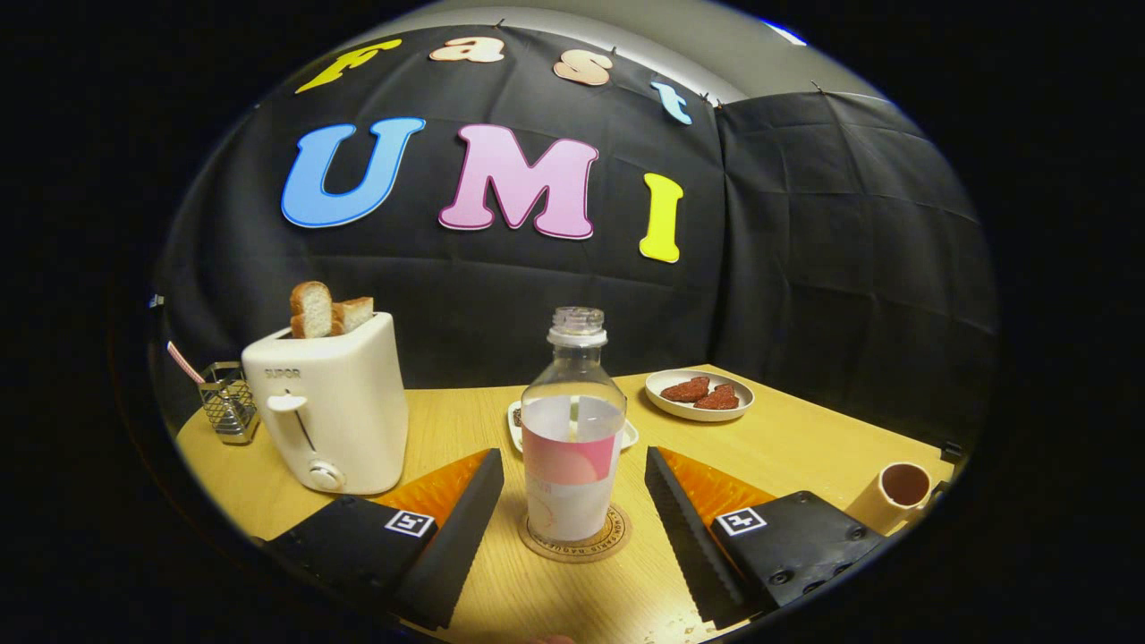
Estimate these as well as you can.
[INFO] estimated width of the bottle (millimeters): 55
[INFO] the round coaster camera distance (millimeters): 162
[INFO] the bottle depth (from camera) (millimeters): 144
